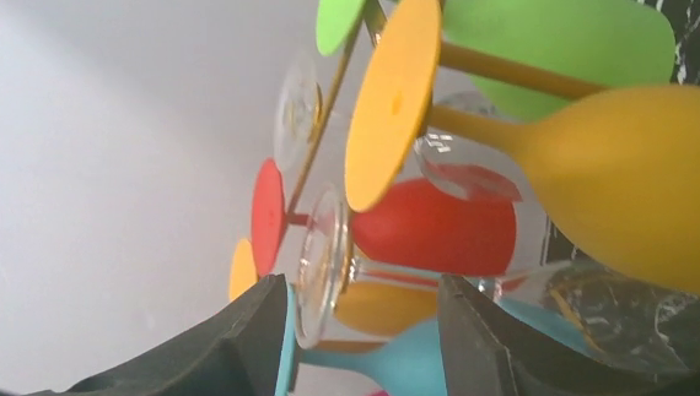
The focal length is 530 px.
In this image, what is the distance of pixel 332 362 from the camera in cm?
28.1

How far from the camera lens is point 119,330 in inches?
20.60

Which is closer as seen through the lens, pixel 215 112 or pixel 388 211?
pixel 388 211

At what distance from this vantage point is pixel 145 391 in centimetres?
6.7

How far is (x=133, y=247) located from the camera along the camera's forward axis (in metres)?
0.53

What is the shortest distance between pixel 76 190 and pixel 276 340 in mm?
459

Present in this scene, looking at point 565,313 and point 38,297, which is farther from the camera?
point 38,297

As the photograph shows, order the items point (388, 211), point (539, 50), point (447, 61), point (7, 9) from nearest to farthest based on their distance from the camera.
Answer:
point (447, 61)
point (539, 50)
point (388, 211)
point (7, 9)

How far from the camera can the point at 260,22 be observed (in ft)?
1.87

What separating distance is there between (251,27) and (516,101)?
1.240 feet

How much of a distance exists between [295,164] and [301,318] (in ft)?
0.33

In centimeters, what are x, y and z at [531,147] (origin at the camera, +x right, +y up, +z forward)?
(6.6, 1.8, 19.1)

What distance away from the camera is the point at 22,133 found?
50.3 cm

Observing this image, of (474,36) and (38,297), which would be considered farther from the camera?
(38,297)

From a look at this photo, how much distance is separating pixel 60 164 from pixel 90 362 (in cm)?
19.2

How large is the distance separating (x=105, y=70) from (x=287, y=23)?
190 mm

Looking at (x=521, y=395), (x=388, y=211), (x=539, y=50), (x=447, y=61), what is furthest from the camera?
(x=388, y=211)

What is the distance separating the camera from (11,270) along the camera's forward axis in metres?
0.50

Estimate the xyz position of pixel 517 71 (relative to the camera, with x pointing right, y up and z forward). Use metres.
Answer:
(0.073, 0.055, 0.232)

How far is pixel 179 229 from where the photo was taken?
1.777 feet

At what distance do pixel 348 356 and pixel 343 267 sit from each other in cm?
9.8

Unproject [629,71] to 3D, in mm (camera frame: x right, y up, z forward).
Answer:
(134, 61, 252)

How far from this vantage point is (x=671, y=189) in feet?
0.56
